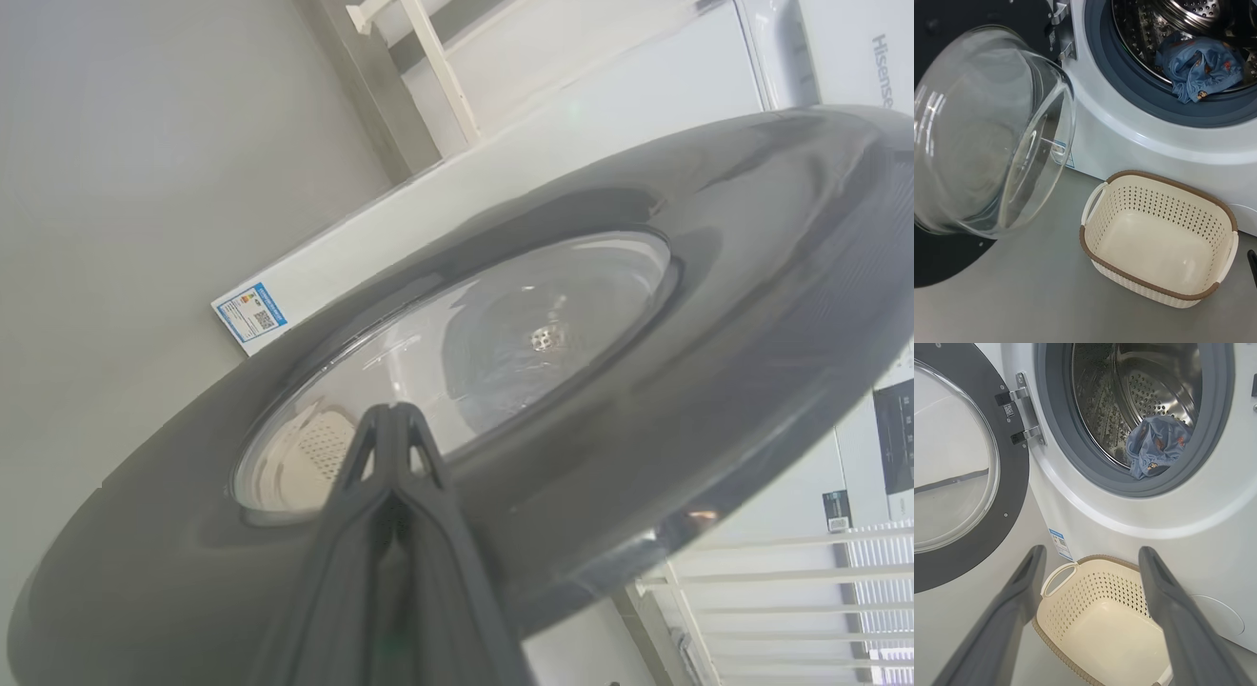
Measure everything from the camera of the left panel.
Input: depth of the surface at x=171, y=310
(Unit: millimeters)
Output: roughly 649 mm
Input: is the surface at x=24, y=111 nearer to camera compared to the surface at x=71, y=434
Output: no
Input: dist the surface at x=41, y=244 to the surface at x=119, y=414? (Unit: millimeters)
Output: roughly 236 mm
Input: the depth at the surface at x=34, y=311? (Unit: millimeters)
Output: roughly 496 mm
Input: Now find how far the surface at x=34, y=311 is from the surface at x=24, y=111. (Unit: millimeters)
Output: roughly 300 mm
